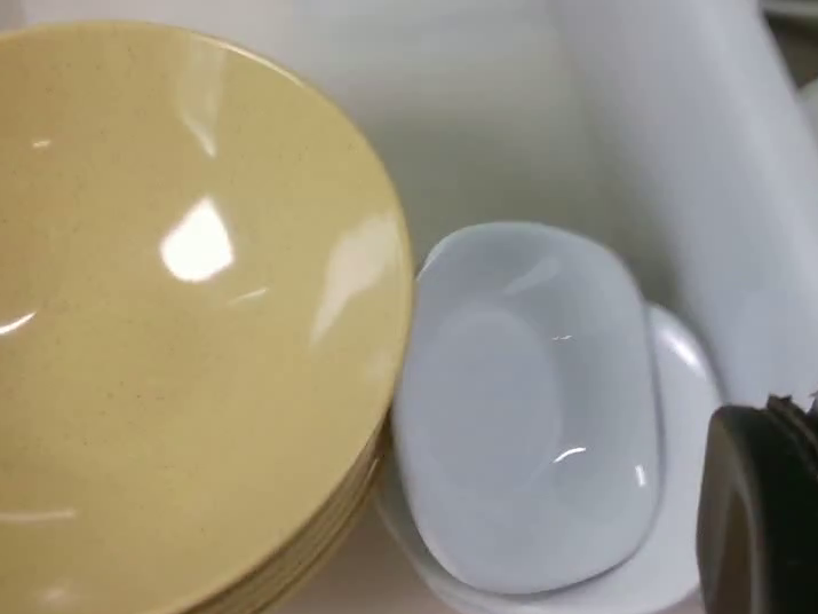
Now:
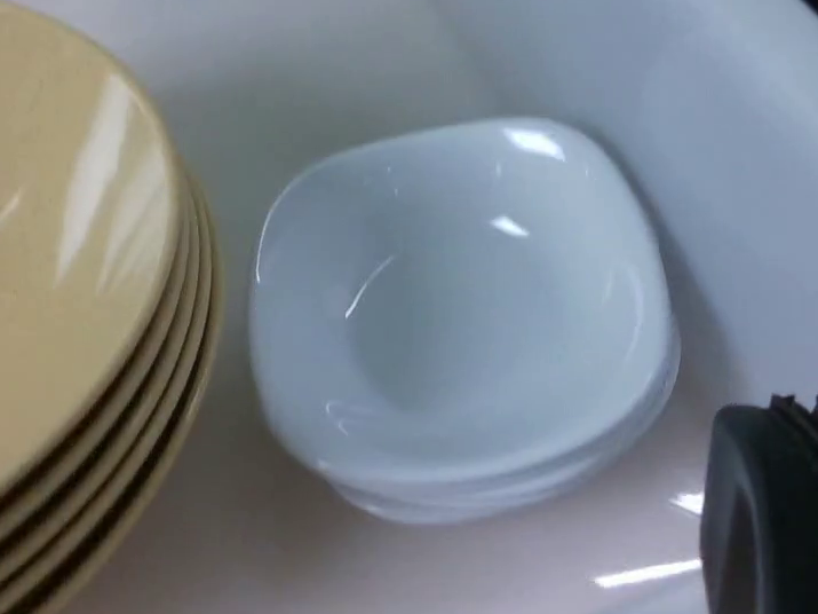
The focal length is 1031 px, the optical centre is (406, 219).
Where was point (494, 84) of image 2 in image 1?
[594, 224]
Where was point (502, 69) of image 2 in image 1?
[605, 223]
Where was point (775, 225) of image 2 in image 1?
hidden
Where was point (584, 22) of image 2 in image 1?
[692, 269]
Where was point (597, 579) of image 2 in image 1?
out of view
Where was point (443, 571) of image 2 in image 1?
out of view
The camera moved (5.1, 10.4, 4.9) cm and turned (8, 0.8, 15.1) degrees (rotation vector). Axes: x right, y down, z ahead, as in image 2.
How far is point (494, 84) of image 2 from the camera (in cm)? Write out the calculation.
Match in image 1: (594, 224)
Lens distortion: small
Corrected for the turn = (594, 224) rotated by (-8, -0.8, -15.1) degrees = (594, 319)
Shift in y = 319 - 84 = 235 px
Pixels from centre = 319 - 219 = 100 px
Depth = (focal length * move down - pixels from centre * move ahead) / shift = (1031 * 10.4 - 100 * 4.9) / 235 = (10722.4 - 490) / 235 = 10232.4 / 235 = 43.5 cm
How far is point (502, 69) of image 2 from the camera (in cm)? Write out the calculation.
Match in image 1: (605, 223)
Lens distortion: small
Corrected for the turn = (605, 223) rotated by (-8, -0.8, -15.1) degrees = (605, 315)
Shift in y = 315 - 69 = 246 px
Pixels from centre = 315 - 219 = 96 px
Depth = (focal length * move down - pixels from centre * move ahead) / shift = (1031 * 10.4 - 96 * 4.9) / 246 = (10722.4 - 470.4) / 246 = 10252 / 246 = 41.7 cm
